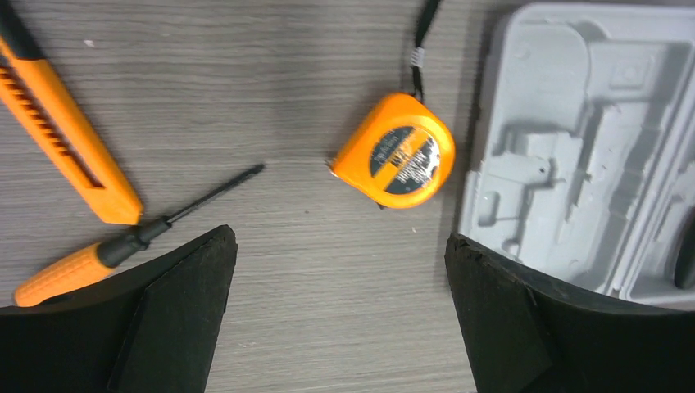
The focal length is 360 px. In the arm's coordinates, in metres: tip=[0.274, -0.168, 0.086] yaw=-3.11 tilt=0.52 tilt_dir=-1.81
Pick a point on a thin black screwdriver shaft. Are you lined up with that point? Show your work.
Thin black screwdriver shaft: at (256, 169)
Spot straight below the gripper: (323, 182)
Offset right in the image: about -0.039 m
Offset up in the image: about 0.010 m
Image right, in the arm's axes = (cos(yaw), sin(yaw)) = (cos(-3.11), sin(-3.11)) = (-1.000, -0.032)
Image up, in the arm's axes = (-sin(yaw), cos(yaw)) = (0.032, -1.000)
Move = offset right * image right + offset up * image up = -0.039 * (-1.000, -0.032) + 0.010 * (0.032, -1.000) = (0.039, -0.009) m
Goal = tip + move = (0.274, -0.168) + (0.039, -0.009) = (0.313, -0.177) m
Distance to move = sqrt(0.039^2 + (-0.009)^2) = 0.040 m
Lined up (within 0.02 m)? 0.040 >= 0.02, so no
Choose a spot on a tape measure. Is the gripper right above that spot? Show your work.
Tape measure: at (394, 160)
Spot straight below the gripper: (323, 182)
Offset right in the image: about 0.039 m
Offset up in the image: about 0.019 m
Image right, in the arm's axes = (cos(yaw), sin(yaw)) = (cos(-3.11), sin(-3.11)) = (-1.000, -0.032)
Image up, in the arm's axes = (-sin(yaw), cos(yaw)) = (0.032, -1.000)
Move = offset right * image right + offset up * image up = 0.039 * (-1.000, -0.032) + 0.019 * (0.032, -1.000) = (-0.038, -0.020) m
Goal = tip + move = (0.274, -0.168) + (-0.038, -0.020) = (0.236, -0.188) m
Distance to move = sqrt((-0.038)^2 + (-0.020)^2) = 0.043 m
Lined up (within 0.02 m)? 0.043 >= 0.02, so no
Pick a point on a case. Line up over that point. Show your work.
Case: at (580, 188)
Spot straight below the gripper: (323, 182)
Offset right in the image: about 0.171 m
Offset up in the image: about -0.008 m
Image right, in the arm's axes = (cos(yaw), sin(yaw)) = (cos(-3.11), sin(-3.11)) = (-1.000, -0.032)
Image up, in the arm's axes = (-sin(yaw), cos(yaw)) = (0.032, -1.000)
Move = offset right * image right + offset up * image up = 0.171 * (-1.000, -0.032) + (-0.008) * (0.032, -1.000) = (-0.171, 0.003) m
Goal = tip + move = (0.274, -0.168) + (-0.171, 0.003) = (0.103, -0.165) m
Distance to move = sqrt((-0.171)^2 + 0.003^2) = 0.171 m
Lined up before the move (within 0.02 m)? 0.171 >= 0.02, so no
